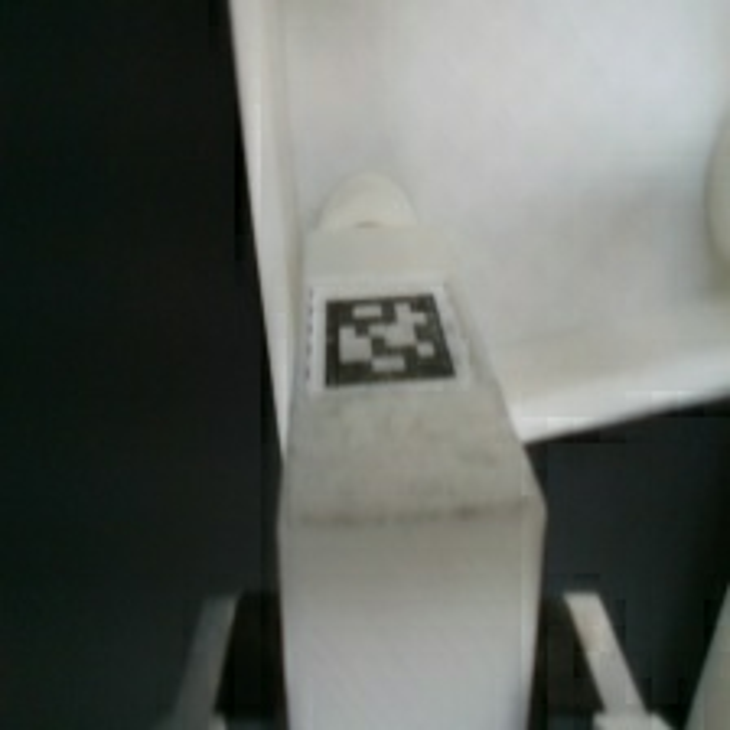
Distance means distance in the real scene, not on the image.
The spot at pixel (216, 236) and the spot at pixel (457, 171) are 7.0 centimeters apart.
The spot at pixel (607, 272) has a depth from the camera of 15.3 centimeters.
The spot at pixel (21, 125) and the spot at pixel (607, 272) are 16.9 centimeters apart.
The camera depth at the spot at pixel (216, 236) is 15.0 centimeters.
The camera is separated from the spot at pixel (21, 125) by 14.3 centimeters.
Along the camera's viewing axis, the spot at pixel (70, 506) is 16.3 centimeters out.
